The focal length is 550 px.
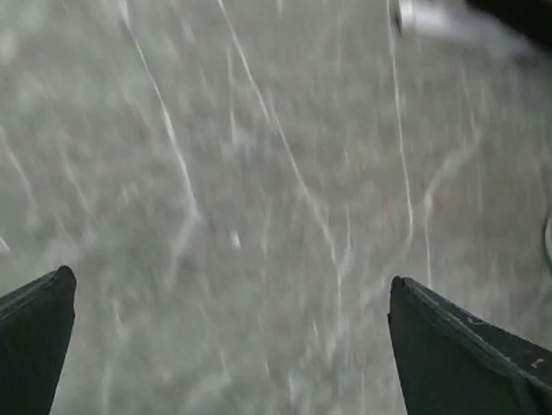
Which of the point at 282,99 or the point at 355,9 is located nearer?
the point at 282,99

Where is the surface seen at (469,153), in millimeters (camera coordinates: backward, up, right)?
(-636, 61, 222)

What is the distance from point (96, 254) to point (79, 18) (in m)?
0.199

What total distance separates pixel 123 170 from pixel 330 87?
9.55 inches

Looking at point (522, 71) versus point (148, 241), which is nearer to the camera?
point (148, 241)

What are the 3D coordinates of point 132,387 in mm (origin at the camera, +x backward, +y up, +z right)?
(-371, -125, -100)

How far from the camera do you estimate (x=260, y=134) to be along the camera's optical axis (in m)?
0.497

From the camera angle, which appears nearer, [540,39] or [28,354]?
[28,354]

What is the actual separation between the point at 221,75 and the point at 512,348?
435mm

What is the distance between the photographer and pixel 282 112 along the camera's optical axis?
20.41 inches

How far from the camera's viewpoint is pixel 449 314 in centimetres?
11.4

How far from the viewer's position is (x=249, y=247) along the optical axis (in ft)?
1.488

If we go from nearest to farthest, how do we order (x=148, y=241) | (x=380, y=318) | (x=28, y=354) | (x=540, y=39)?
1. (x=28, y=354)
2. (x=148, y=241)
3. (x=380, y=318)
4. (x=540, y=39)

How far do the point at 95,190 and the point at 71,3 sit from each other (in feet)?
0.538

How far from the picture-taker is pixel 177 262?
0.417 metres

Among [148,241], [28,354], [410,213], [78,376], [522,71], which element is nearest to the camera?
[28,354]

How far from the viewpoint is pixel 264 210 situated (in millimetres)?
472

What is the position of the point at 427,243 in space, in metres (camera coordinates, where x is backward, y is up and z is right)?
(-0.557, -0.036, 0.153)

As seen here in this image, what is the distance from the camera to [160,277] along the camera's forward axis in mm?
407

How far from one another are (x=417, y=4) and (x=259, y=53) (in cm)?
22.6

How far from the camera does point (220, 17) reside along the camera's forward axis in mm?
519

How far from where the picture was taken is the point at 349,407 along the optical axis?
1.482ft

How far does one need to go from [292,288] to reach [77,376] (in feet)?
0.611
